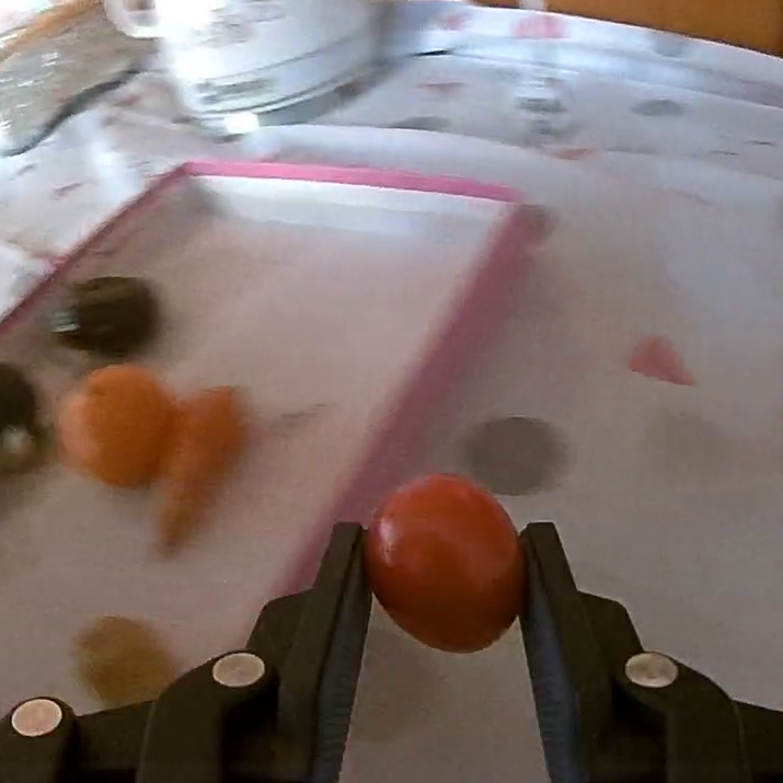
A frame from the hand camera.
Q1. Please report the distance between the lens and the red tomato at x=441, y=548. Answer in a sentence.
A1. It's roughly 101 mm from the lens.

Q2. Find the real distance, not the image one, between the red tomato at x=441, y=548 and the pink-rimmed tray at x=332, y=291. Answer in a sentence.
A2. That's roughly 183 mm.

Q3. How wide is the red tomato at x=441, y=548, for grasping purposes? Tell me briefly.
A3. 29 mm wide.

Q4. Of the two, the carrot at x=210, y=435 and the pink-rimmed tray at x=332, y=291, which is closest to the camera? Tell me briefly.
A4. Closer: the carrot

